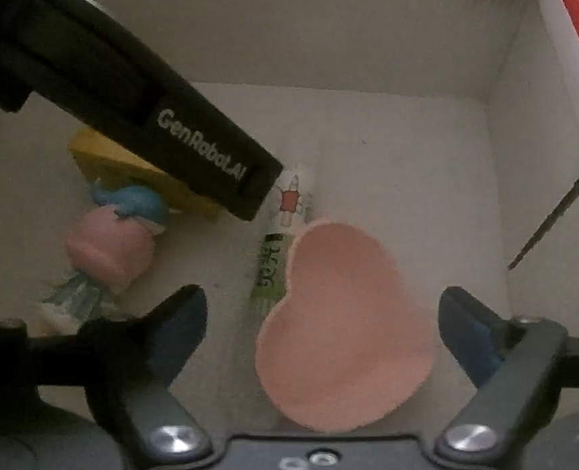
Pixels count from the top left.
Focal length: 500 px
Operator: Check whether the distance from the camera to the surface at 351,252 is below 10 centimetres. Yes or no?
Robot: no
Operator: Checking: how far is the surface at 21,261 from my camera right now? Use centimeters. Leave out the unit.
Robot: 20.7
Operator: Is it more than 10 centimetres from the camera to the surface at 495,7? Yes or no?
Robot: yes
